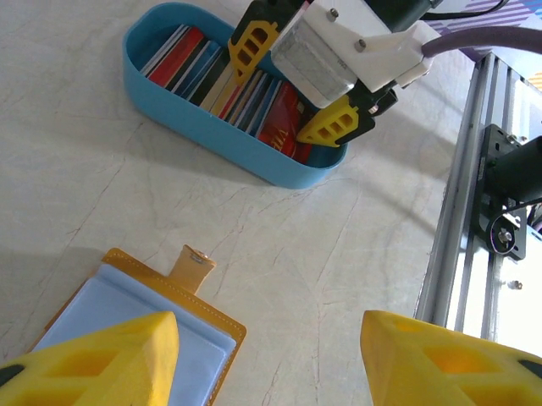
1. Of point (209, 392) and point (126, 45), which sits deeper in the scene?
point (126, 45)
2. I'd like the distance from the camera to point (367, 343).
0.088 metres
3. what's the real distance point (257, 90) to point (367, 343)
0.248 metres
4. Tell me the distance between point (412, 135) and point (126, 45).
0.319 metres
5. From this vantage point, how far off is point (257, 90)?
0.292 metres
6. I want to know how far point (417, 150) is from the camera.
0.387 metres
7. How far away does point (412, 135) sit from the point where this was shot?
0.396 metres
